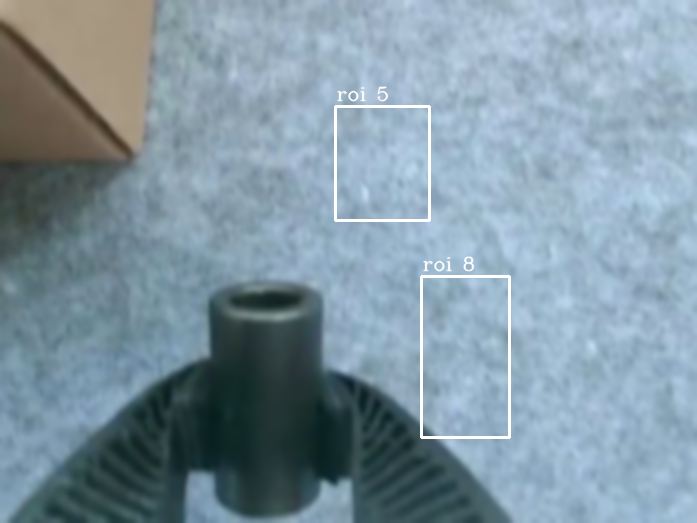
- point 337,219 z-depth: 16.7 cm
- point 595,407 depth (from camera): 15.5 cm
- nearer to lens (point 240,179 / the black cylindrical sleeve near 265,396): the black cylindrical sleeve near 265,396
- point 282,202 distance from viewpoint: 16.8 cm
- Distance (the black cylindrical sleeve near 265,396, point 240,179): 7.8 cm
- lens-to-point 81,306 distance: 16.6 cm
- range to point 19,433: 16.0 cm
